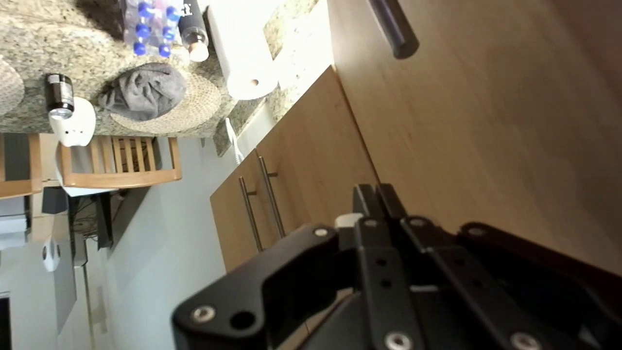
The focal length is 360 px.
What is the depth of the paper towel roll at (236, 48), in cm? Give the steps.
Real size ≈ 15.1 cm
Endpoints: (217, 55), (265, 40)
Size in the image = √((265 − 217)² + (55 − 40)²) = 50 px
Distance from the camera = focal length × real size ÷ size in the image = 360 × 15.1 ÷ 50 = 108.7 cm
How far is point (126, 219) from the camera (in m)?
2.958
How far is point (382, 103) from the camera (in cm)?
47.6
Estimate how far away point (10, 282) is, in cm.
347.7
